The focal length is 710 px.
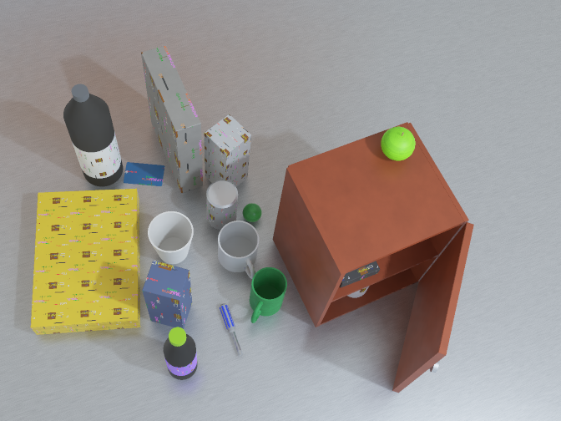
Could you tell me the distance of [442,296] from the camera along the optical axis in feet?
4.163

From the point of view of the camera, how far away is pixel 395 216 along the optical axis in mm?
1254

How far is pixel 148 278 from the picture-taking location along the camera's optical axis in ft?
4.289

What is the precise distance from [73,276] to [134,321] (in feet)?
0.508

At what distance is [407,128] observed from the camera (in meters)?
1.335

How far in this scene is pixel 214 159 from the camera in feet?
4.949

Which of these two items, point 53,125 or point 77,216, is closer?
point 77,216

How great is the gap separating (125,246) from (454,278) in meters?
0.681

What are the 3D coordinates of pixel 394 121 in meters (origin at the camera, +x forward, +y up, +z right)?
(1.740, 0.220, 0.282)

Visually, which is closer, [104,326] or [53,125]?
[104,326]

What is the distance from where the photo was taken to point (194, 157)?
1.487 m

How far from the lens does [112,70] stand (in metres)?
1.730

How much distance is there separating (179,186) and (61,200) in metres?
0.252

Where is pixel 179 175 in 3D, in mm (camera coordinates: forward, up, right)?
(1531, 75, -216)

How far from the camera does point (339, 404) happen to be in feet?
4.722

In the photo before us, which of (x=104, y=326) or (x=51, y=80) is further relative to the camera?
(x=51, y=80)

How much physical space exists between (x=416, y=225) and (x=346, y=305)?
338 millimetres

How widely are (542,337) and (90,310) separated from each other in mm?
964

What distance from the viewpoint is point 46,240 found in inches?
58.12

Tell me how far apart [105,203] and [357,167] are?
567mm

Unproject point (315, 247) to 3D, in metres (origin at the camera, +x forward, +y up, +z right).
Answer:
(1.284, -0.068, 0.065)
